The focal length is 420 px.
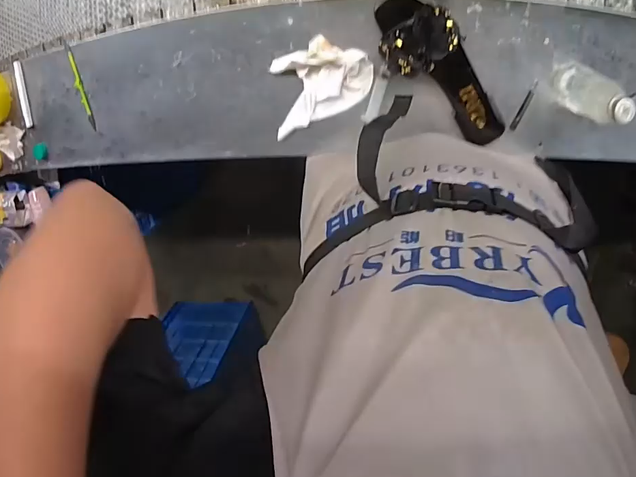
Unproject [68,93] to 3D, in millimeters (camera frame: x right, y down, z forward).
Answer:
(-498, -273, 683)

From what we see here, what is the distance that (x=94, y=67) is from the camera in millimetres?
647

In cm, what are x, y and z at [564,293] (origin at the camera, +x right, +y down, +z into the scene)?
(16.0, 3.9, 24.0)

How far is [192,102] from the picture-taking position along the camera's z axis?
64.2 centimetres

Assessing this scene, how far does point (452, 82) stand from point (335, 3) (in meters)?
0.20

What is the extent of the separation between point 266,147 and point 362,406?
52.7cm

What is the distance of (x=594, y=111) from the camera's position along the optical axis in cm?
40.1

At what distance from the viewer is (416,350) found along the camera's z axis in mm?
213

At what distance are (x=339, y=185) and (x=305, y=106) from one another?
22.7 centimetres

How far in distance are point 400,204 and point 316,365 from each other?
0.15m

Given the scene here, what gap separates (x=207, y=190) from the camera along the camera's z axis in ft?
4.97

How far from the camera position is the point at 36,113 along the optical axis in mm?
722

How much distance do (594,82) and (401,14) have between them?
27.0cm

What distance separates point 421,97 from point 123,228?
19.71 inches

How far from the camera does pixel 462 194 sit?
1.018ft

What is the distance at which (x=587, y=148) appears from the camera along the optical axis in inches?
21.71

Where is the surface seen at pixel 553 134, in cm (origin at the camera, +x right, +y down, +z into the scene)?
(36.0, -15.7, 55.4)

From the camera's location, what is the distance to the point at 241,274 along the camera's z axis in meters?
1.77
